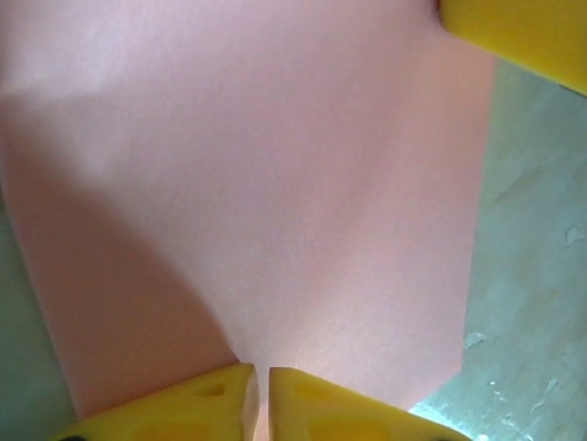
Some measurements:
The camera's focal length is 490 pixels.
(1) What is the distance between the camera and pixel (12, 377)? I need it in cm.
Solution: 6.4 cm.
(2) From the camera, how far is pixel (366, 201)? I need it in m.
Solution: 0.096 m.
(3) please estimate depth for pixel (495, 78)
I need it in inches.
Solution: 4.3 in.
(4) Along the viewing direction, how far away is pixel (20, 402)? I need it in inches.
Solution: 2.6 in.
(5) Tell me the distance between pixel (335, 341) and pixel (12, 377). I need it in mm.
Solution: 64 mm.
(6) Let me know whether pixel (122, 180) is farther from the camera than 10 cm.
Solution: No.
